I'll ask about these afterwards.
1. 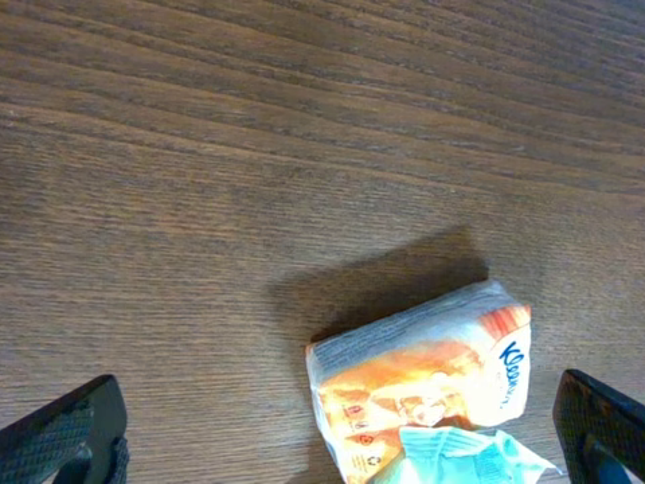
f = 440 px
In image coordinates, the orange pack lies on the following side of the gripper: right.
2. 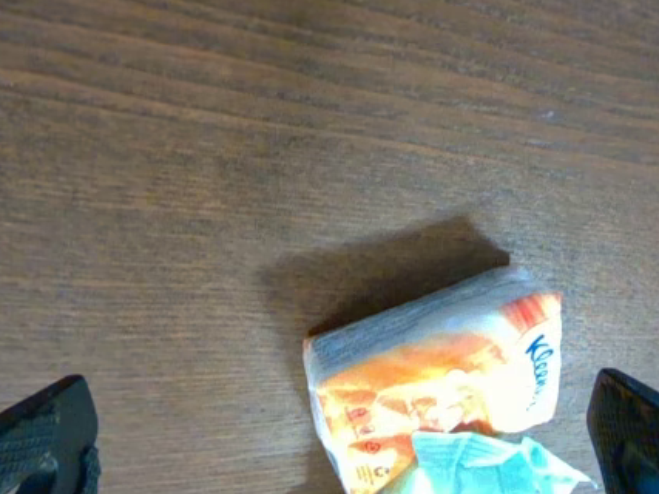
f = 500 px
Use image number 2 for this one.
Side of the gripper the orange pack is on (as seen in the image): right
